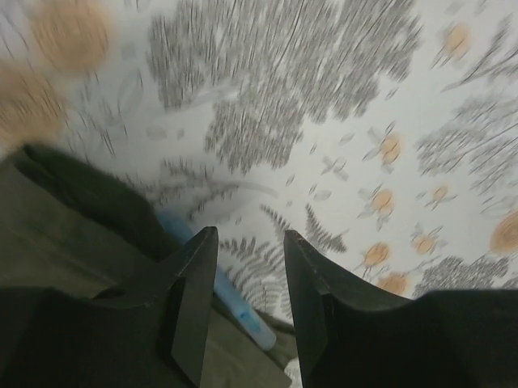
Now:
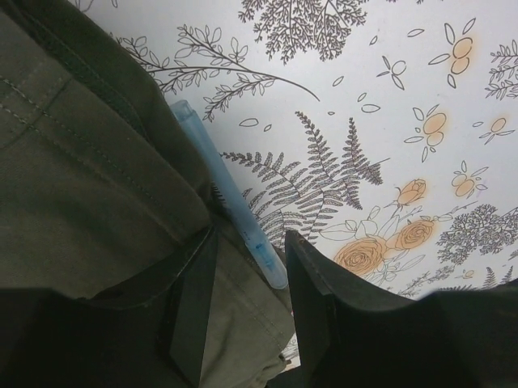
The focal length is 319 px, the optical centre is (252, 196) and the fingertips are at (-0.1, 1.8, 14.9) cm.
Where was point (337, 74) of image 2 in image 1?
[288, 177]
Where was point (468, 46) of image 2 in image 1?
[393, 142]
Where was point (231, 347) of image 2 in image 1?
out of view
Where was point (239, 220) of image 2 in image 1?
[224, 293]
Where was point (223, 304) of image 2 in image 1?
[218, 368]
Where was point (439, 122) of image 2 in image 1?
[385, 199]
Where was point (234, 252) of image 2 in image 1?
[223, 320]
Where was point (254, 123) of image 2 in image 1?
[227, 218]
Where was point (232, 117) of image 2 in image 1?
[209, 217]
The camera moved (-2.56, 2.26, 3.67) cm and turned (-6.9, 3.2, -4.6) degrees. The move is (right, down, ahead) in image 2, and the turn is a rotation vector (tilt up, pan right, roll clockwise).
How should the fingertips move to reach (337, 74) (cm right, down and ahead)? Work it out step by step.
Same point in image 1: (288, 177)
Lens distortion: small
With the camera's turn undone = (288, 177) rotated by (6.9, -3.2, 4.6) degrees = (273, 140)
Shift in y = 140 - 74 = 66 px
Pixels from centre = 140 - 196 = -56 px
Depth = (focal length * move down - pixels from centre * move ahead) / shift = (319 * 2.26 - (-56) * 3.67) / 66 = (720.94 - (-205.52)) / 66 = 926.46 / 66 = 14.0 cm
Right of the camera = (x - centre x) * depth / focal length = (337 - 252) * 14.0 / 319 = 3.7 cm
Down from the camera = (y - centre y) * depth / focal length = (74 - 196) * 14.0 / 319 = -5.4 cm
Offset = (right, down, depth) - fingertips = (3.7, -5.4, 14.0) - (-0.1, 1.8, 14.9) = (3.8, -7.2, -0.9) cm
Would the fingertips close on that exact spot? no
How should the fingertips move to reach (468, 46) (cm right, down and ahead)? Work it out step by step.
Same point in image 1: (393, 142)
Lens distortion: small
With the camera's turn undone = (393, 142) rotated by (6.9, -3.2, 4.6) degrees = (381, 114)
Shift in x = 381 - 468 = -87 px
Pixels from centre = 381 - 252 = 129 px
Depth = (focal length * move right - pixels from centre * move ahead) / shift = (319 * (-2.56) - 129 * 3.67) / (-87) = (-816.64 - 473.43) / (-87) = -1290.07 / (-87) = 14.8 cm
Right of the camera ≈ 10.2 cm
Down from the camera ≈ -7.1 cm
Offset = (right, down, depth) - fingertips = (10.2, -7.1, 14.8) - (-0.1, 1.8, 14.9) = (10.3, -8.9, -0.1) cm
Would the fingertips close on that exact spot? no
